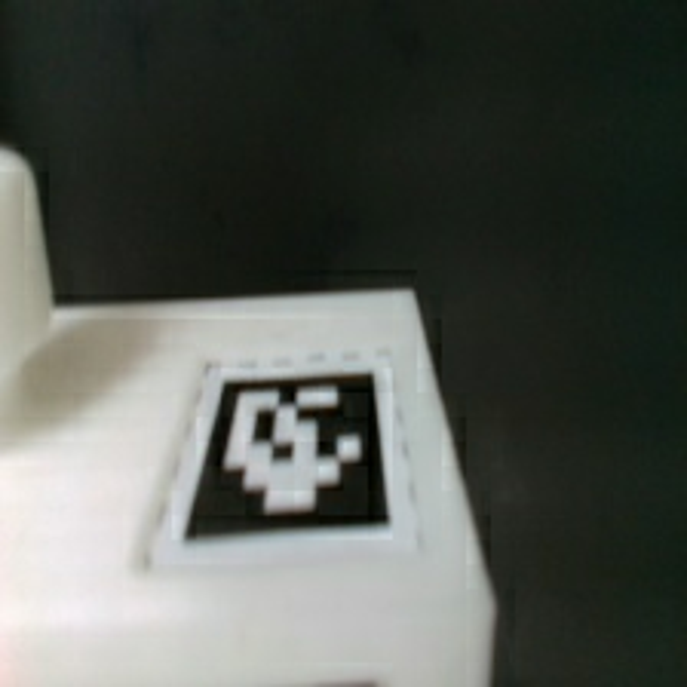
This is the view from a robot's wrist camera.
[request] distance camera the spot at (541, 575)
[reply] 6.3 in.
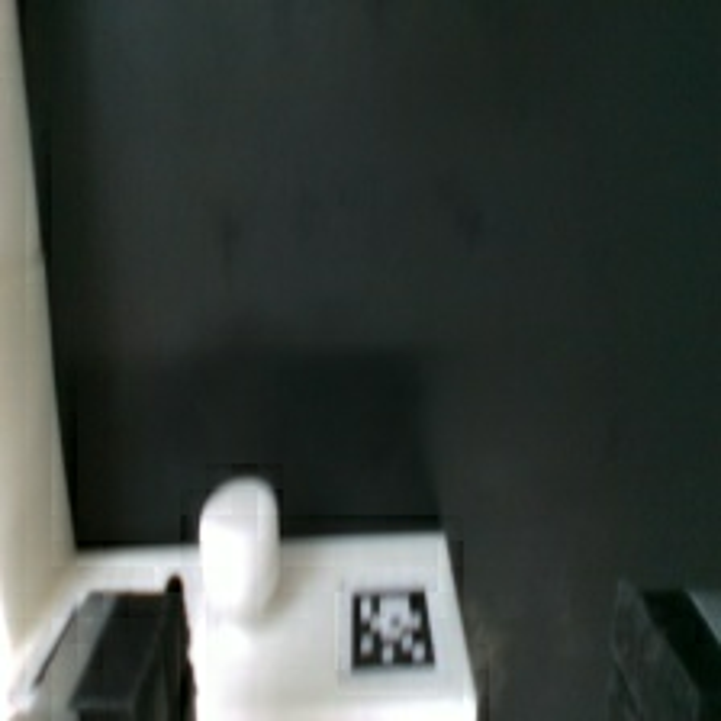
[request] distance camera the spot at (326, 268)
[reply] 5.7 in.
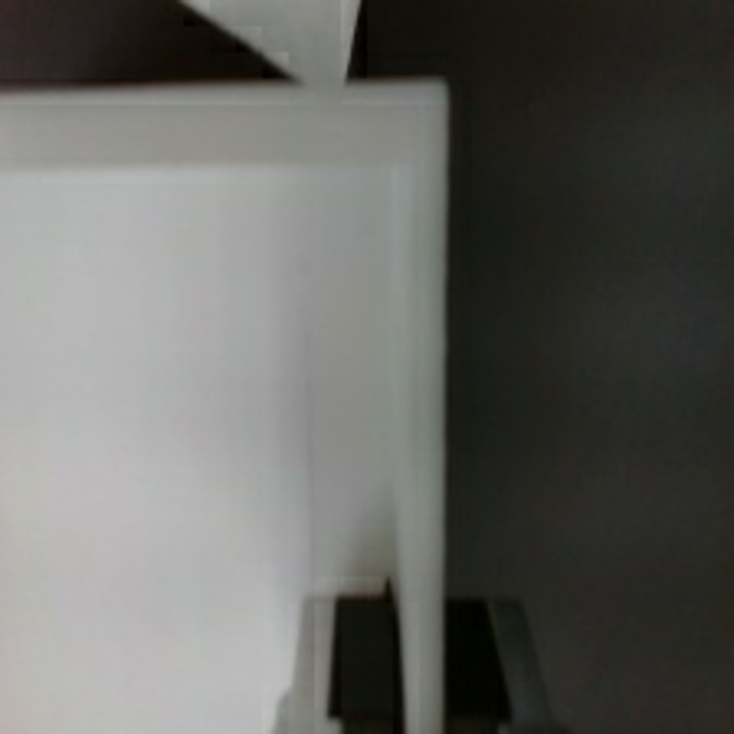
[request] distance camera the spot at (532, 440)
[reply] 7.3 in.
